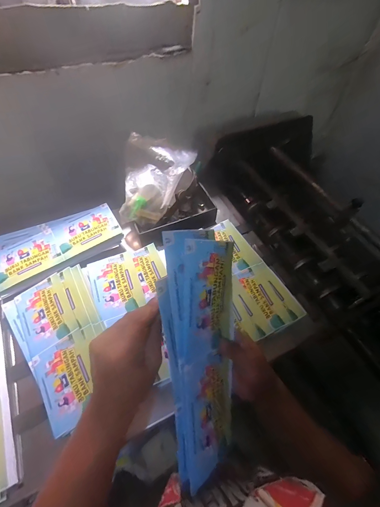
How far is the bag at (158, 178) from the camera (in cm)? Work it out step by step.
Edges: (154, 138), (154, 223)
Physical size: about 23.5 cm
Size in pixels = 223 - 138 = 85 px
Focal length: about 250 px
Distance = focal length * physical size / size in pixels = 250 * 23.5 / 85 = 69.1 cm
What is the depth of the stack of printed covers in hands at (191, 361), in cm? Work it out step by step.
Edges: (191, 230), (196, 493)
Physical size: about 35.8 cm
Size in pixels = sqrt((196 - 191)^2 + (493 - 230)^2) = 263 px
Distance = focal length * physical size / size in pixels = 250 * 35.8 / 263 = 34.0 cm
